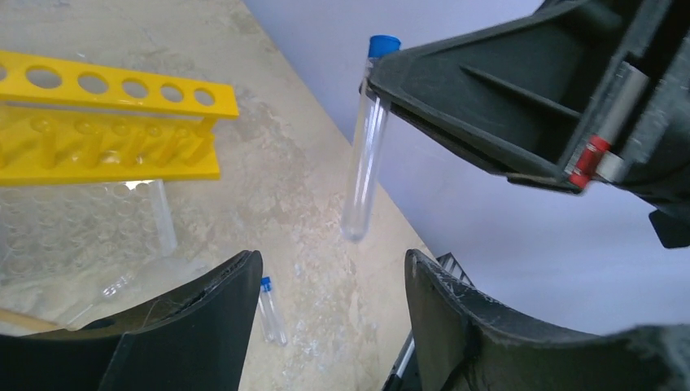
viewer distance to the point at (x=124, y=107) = 312mm.
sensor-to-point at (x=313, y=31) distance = 575mm.
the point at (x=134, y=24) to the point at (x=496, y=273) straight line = 696mm.
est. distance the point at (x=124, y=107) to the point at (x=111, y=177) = 84mm.
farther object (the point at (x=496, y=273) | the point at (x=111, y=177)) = The point at (x=496, y=273).
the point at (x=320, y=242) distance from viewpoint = 509mm.
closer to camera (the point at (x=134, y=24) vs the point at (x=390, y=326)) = The point at (x=134, y=24).
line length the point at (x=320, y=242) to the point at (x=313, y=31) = 346mm.
